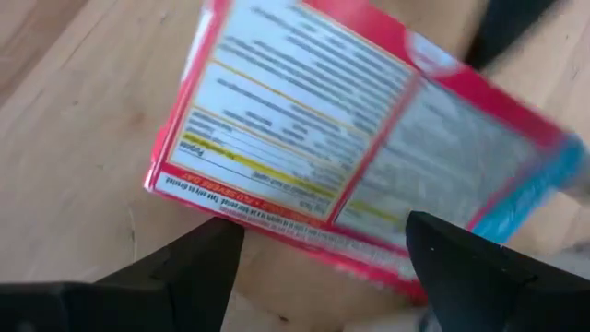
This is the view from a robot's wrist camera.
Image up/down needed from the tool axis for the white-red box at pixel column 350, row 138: Up
